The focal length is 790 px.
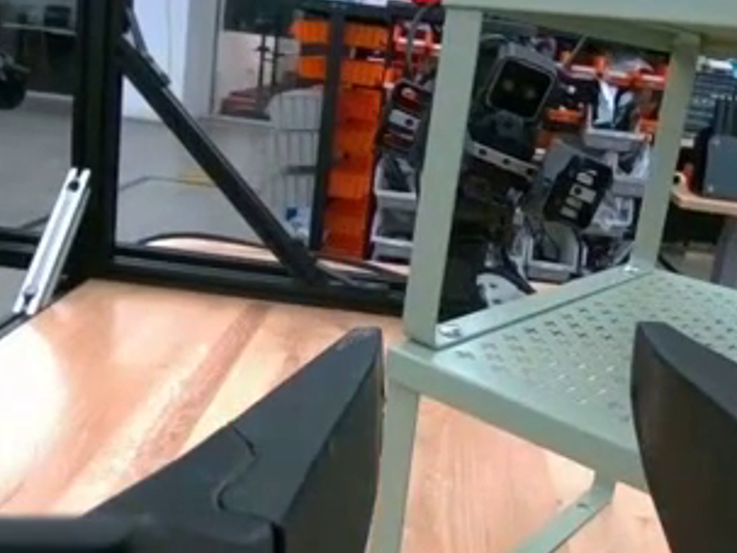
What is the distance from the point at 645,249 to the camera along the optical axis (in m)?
0.43

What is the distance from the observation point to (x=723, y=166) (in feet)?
7.38

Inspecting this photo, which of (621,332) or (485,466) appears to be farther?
(485,466)

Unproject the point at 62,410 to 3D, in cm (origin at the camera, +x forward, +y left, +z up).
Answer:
(53.2, 19.9, -8.6)

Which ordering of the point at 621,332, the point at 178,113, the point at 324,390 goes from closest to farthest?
the point at 324,390 < the point at 621,332 < the point at 178,113

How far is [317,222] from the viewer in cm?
286.2

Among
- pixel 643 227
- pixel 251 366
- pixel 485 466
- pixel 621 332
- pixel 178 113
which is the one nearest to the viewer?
pixel 621 332

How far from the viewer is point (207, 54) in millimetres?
4696

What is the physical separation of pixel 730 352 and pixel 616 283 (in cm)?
8.5

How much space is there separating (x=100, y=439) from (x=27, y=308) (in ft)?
0.76

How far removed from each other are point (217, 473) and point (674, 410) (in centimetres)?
5.2

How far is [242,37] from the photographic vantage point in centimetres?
468.0

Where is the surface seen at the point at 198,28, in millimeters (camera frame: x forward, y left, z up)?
(4664, 1010, 1487)

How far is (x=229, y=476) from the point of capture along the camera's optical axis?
2.60 inches

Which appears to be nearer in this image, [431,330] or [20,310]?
[431,330]

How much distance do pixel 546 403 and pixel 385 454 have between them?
0.07 metres

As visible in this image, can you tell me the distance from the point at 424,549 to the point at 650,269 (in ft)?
0.64

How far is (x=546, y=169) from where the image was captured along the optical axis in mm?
596

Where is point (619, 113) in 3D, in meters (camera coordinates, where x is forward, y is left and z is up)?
(2.204, -0.731, 0.474)

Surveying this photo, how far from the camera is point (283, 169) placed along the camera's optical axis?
2.96 metres

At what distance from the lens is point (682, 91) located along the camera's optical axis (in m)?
0.41

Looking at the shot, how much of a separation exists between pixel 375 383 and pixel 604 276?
335 millimetres

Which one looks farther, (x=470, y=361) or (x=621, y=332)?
(x=621, y=332)
